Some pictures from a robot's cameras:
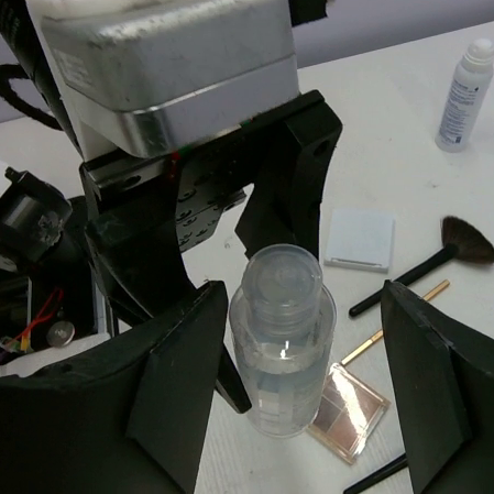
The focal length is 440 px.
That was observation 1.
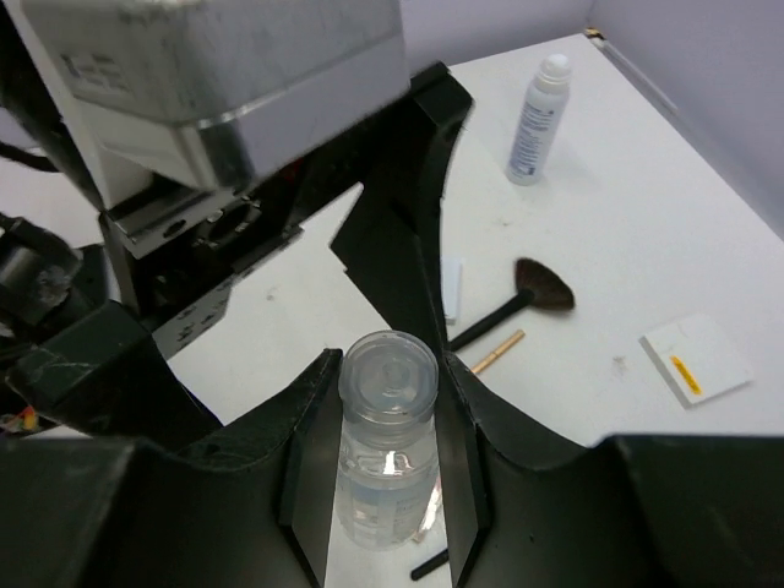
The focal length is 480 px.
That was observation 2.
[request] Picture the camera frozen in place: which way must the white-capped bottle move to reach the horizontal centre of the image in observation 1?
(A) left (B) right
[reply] (A) left
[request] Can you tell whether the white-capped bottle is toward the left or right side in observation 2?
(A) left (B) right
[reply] (B) right
